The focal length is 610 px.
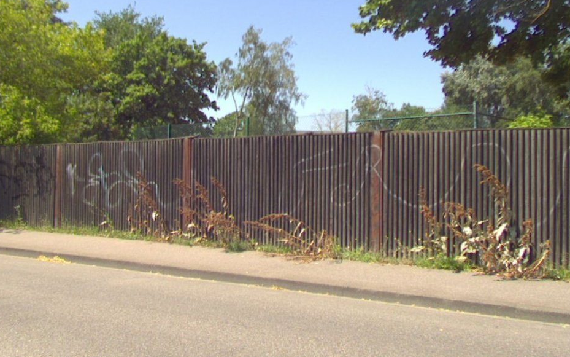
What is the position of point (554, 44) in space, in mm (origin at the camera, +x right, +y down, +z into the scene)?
(6885, -3372, 16639)

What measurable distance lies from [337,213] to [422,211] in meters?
1.44

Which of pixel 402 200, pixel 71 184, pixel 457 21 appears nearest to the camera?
pixel 402 200

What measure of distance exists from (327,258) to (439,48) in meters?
9.30

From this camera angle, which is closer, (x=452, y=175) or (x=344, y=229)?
(x=452, y=175)

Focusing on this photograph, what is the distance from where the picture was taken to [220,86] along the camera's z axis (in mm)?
77892

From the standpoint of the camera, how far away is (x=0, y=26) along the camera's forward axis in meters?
15.9

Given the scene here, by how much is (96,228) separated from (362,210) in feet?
20.4

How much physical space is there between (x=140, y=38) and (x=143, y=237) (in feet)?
194

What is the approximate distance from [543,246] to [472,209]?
124 cm

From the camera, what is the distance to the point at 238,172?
38.4 ft

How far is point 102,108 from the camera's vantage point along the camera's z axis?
54309mm

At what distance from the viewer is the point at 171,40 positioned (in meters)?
65.5

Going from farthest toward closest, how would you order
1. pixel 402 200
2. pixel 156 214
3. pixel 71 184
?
pixel 71 184, pixel 156 214, pixel 402 200

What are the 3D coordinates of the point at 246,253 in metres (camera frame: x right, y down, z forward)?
(-0.69, 1.27, 10.76)

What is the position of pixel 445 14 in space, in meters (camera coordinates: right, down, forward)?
(4.83, -4.85, 19.17)

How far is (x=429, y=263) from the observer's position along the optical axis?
9.49 metres

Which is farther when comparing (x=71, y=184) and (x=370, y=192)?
(x=71, y=184)

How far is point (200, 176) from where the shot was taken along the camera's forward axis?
12.1 meters

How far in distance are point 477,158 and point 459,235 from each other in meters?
1.35

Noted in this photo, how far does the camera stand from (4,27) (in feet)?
52.9

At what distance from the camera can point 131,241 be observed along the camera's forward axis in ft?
40.5

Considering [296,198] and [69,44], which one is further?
[69,44]
